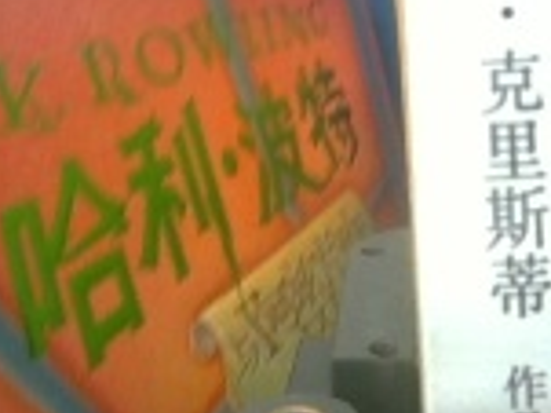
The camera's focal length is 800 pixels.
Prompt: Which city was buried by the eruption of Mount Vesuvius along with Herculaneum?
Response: Pompeii was buried along with Herculaneum in AD 79.

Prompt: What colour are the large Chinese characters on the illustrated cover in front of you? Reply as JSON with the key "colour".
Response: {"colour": "green"}

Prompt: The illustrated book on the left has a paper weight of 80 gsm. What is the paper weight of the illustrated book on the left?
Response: 80 gsm

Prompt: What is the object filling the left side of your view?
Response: A Harry Potter book

Prompt: Can you tell me whether the spot at column 27, row 126 or the spot at column 198, row 374 is closer to the camera?
Response: The spot at column 27, row 126.

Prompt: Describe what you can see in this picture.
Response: A close, blurry view shows an orange illustrated Harry Potter cover with Chinese lettering beside a white surface printed with dark Chinese characters.

Prompt: I need to know which is nearer the camera, the orange-covered book seen at column 34, row 224 or the spot at column 461, row 82.
Response: The spot at column 461, row 82.

